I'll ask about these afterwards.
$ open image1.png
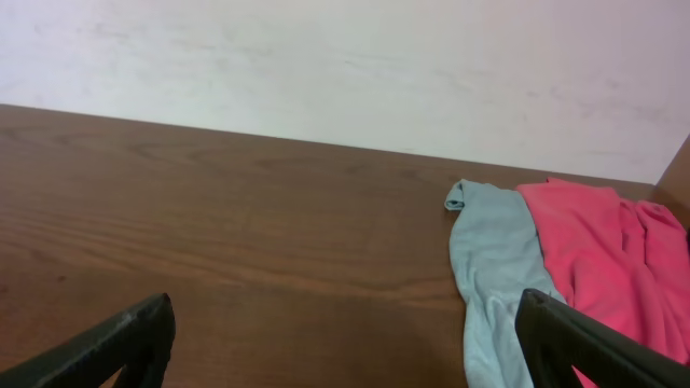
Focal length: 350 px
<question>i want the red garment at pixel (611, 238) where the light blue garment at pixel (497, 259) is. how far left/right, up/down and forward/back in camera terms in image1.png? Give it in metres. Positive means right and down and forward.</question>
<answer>(-0.144, 0.019, -0.023)</answer>
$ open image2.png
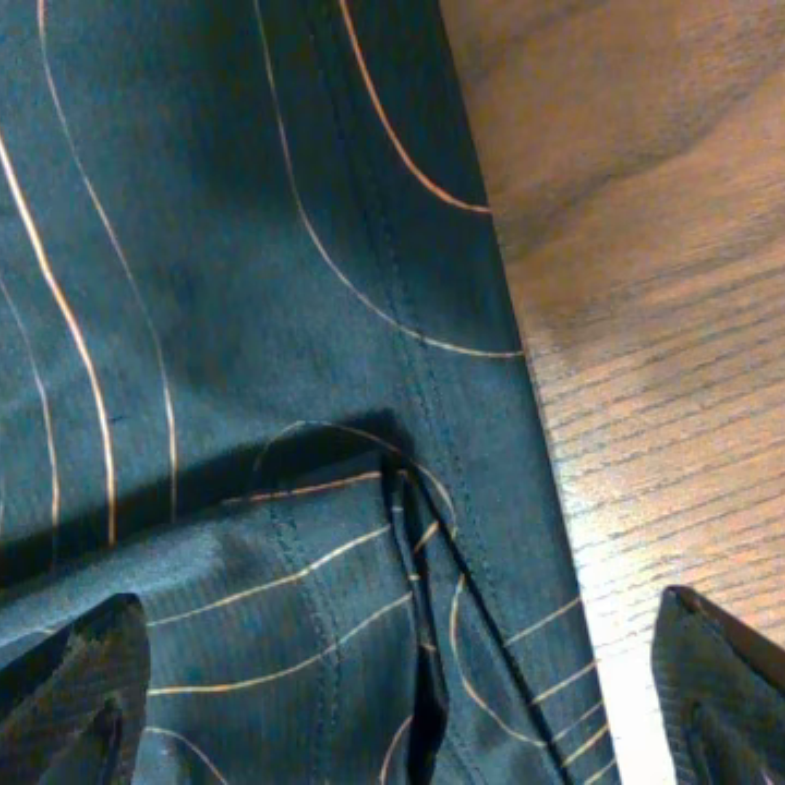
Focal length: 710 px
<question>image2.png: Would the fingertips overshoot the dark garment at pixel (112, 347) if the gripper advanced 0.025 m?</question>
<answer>No.</answer>
